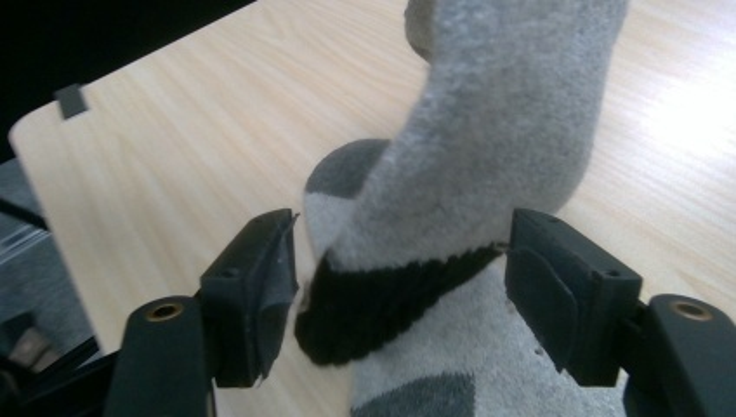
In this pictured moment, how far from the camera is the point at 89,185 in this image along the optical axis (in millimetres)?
278

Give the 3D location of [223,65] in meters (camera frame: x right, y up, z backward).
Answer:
(-0.133, 0.132, -0.346)

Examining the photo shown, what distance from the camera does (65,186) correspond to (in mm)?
280

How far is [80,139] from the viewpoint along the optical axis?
1.012 feet

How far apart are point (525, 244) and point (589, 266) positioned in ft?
0.08

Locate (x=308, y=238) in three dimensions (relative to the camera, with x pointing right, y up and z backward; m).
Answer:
(-0.037, -0.019, -0.234)

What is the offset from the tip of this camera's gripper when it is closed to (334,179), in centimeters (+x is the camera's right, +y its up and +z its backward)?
(-3.1, 2.5, -13.7)

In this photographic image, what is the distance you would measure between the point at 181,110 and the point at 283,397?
0.814 ft

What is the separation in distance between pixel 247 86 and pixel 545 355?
0.974 ft

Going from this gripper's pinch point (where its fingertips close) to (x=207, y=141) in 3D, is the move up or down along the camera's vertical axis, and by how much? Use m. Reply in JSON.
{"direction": "up", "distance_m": 0.058}

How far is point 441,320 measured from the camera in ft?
0.63

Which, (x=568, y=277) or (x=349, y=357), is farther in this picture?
(x=349, y=357)

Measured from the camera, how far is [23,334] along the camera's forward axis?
87.7 centimetres

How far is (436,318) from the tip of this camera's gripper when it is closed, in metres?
0.10

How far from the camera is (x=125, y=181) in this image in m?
0.28

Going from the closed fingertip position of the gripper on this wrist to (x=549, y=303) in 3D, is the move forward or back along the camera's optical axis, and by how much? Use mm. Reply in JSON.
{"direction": "back", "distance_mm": 29}

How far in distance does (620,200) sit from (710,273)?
5.6 cm

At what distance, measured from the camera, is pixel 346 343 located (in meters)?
0.18

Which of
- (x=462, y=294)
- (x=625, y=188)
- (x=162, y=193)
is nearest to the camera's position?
(x=462, y=294)

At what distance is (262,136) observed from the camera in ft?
0.95

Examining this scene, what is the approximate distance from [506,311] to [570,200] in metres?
0.09

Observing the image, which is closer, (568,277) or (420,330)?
(568,277)

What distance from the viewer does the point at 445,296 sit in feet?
0.64

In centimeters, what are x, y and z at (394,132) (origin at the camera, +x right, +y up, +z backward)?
(2.0, 5.5, -27.6)

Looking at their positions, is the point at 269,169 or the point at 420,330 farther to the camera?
the point at 269,169

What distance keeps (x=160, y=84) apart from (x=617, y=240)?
14.81 inches

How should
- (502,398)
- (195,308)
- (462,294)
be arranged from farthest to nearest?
1. (462,294)
2. (502,398)
3. (195,308)
